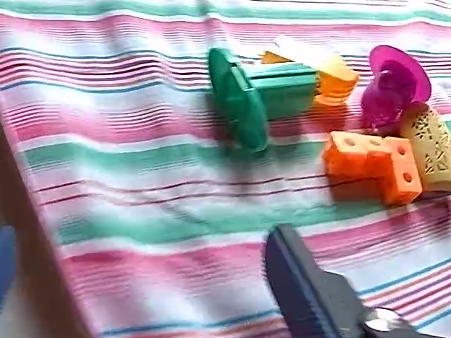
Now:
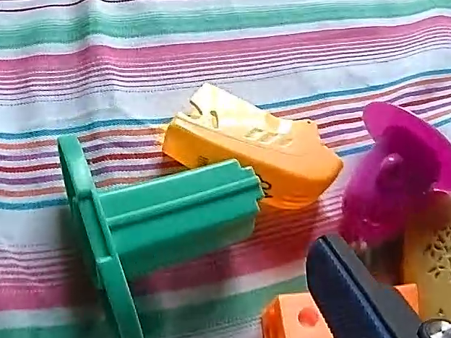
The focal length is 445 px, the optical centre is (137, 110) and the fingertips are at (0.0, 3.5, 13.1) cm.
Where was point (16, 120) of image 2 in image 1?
[172, 50]
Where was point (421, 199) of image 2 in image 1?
[407, 100]
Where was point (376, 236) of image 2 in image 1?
[382, 126]
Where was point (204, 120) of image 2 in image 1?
[282, 49]
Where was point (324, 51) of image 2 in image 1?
[344, 35]
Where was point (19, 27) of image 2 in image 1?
[164, 5]
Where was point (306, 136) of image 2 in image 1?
[338, 62]
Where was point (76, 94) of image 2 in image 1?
[206, 41]
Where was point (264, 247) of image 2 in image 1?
[318, 122]
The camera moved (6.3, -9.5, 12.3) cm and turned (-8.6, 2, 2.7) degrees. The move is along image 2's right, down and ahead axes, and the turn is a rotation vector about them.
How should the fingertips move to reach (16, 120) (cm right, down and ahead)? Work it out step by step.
Same point in image 1: (172, 50)
Lens distortion: small
Corrected for the turn = (172, 50) rotated by (8.6, -2, -2.7) degrees = (153, -21)
Parallax in y = -21 - 120 = -141 px
Pixels from centre = -21 - 110 = -131 px
Depth = (focal length × move down - pixels from centre × move ahead) / parallax = (445 × (-9.5) - (-131) × 12.3) / (-141) = (-4227.5 - (-1611.3)) / (-141) = -2616.2 / (-141) = 18.6 cm
Right of the camera = (x - centre x) × depth / focal length = (16 - 137) × 18.6 / 445 = -5.1 cm
Down from the camera = (y - centre y) × depth / focal length = (120 - 110) × 18.6 / 445 = 0.4 cm
From the fingertips = (right, down, depth) - fingertips = (-5.1, 0.4, 18.6) - (0.0, 3.5, 13.1) = (-5.1, -3.1, 5.5) cm
Is that point where the fingertips would close? no
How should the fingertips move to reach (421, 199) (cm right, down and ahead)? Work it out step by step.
Same point in image 1: (407, 100)
Lens distortion: too large to triangulate
Estimated depth ≈ 15.3 cm
Right of the camera ≈ 11.7 cm
Down from the camera ≈ 3.7 cm
From the fingertips = (right, down, depth) - fingertips = (11.7, 3.7, 15.3) - (0.0, 3.5, 13.1) = (11.7, 0.2, 2.2) cm
Is that point where the fingertips would close? no
